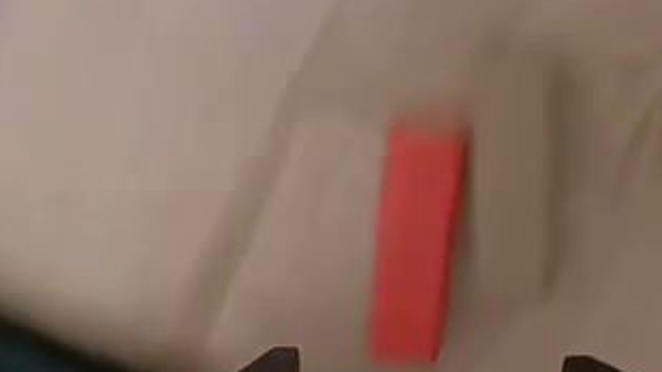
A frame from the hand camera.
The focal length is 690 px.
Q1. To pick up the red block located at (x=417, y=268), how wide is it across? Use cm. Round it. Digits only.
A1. 2

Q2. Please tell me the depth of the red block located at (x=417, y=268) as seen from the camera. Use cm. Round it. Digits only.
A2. 21

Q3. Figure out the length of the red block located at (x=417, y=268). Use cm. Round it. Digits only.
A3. 7

